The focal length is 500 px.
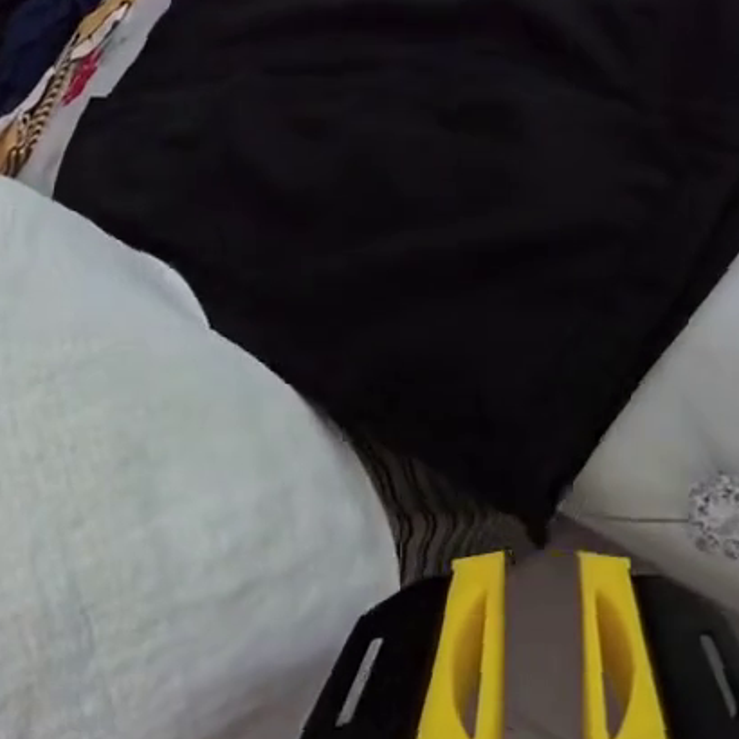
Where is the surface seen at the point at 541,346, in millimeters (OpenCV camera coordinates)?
(71, -12, 211)

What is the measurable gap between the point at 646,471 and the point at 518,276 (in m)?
0.101

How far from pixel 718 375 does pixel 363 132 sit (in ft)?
0.709

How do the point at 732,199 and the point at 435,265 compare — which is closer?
the point at 732,199

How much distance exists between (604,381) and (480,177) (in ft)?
0.377

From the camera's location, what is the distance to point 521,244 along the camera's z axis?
0.736 ft

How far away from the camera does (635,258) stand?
19.7cm

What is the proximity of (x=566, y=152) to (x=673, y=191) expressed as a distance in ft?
0.171

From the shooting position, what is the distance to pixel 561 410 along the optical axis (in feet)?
0.666

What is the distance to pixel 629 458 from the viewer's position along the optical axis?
188 millimetres

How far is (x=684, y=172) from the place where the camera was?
0.193m

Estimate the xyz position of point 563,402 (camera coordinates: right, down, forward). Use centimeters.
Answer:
(7.9, 1.1, 20.3)

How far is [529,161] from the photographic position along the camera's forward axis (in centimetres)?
23.2

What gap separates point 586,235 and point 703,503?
125mm

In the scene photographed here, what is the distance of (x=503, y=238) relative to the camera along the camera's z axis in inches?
8.94

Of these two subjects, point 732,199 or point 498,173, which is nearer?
point 732,199

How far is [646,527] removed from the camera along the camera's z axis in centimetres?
18.3

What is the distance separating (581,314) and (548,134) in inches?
3.70

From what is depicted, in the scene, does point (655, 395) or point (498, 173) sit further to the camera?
point (498, 173)

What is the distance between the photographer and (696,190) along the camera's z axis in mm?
188

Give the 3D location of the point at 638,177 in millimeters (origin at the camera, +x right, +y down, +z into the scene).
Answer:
(107, -92, 204)
